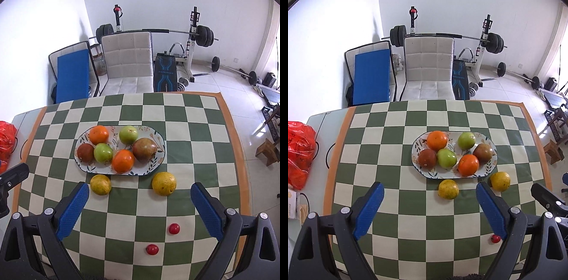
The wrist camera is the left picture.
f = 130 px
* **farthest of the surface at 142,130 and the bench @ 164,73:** The bench @ 164,73.
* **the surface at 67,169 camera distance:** 0.379 meters.
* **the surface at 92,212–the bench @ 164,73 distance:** 1.598 meters.
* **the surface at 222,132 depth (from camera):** 0.407 meters.
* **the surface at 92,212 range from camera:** 0.312 meters.
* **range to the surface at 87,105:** 0.508 meters.
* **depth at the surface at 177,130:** 0.422 meters.
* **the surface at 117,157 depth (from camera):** 0.320 meters.
